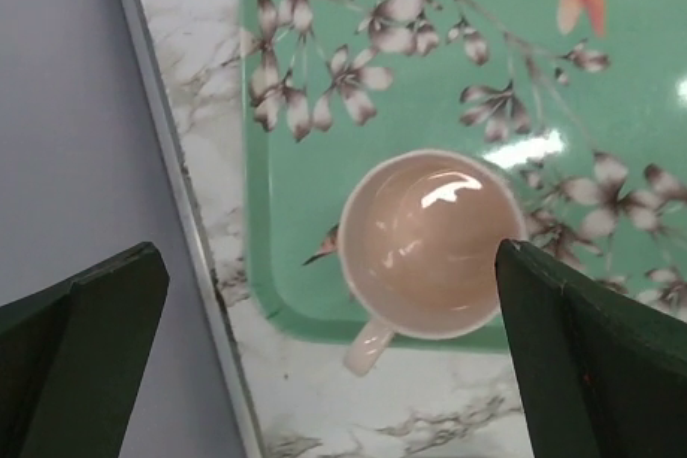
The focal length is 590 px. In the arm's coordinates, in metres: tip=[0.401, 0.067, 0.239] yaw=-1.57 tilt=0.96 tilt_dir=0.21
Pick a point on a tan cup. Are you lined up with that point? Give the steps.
Tan cup: pixel (423, 223)
Going straight down, the gripper lands at: (445, 231)
Gap right in the picture ≈ -0.013 m
Gap up in the picture ≈ 0.005 m
Picture right, in the arm's axes = (cos(yaw), sin(yaw)) = (cos(-1.57), sin(-1.57)) = (0.001, -1.000)
Picture up, in the arm's axes = (-sin(yaw), cos(yaw)) = (1.000, 0.001)
Move = gap right × picture right + gap up × picture up = -0.013 × (0.001, -1.000) + 0.005 × (1.000, 0.001) = (0.005, 0.013) m
New position = tip + move = (0.401, 0.067) + (0.005, 0.013) = (0.406, 0.080) m
Distance to move = √(0.005² + 0.013²) = 0.014 m
Lined up (within 0.02 m)? 0.014 < 0.02, so yes
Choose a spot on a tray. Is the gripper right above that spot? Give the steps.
Tray: pixel (577, 3)
Going straight down, the gripper lands at: (445, 231)
Gap right in the picture ≈ 0.078 m
Gap up in the picture ≈ 0.129 m
Picture right, in the arm's axes = (cos(yaw), sin(yaw)) = (cos(-1.57), sin(-1.57)) = (0.001, -1.000)
Picture up, in the arm's axes = (-sin(yaw), cos(yaw)) = (1.000, 0.001)
Move = gap right × picture right + gap up × picture up = 0.078 × (0.001, -1.000) + 0.129 × (1.000, 0.001) = (0.129, -0.078) m
New position = tip + move = (0.401, 0.067) + (0.129, -0.078) = (0.530, -0.011) m
Distance to move = √(0.129² + (-0.078)²) = 0.151 m
Lined up (within 0.02 m)? 0.151 ≥ 0.02, so no
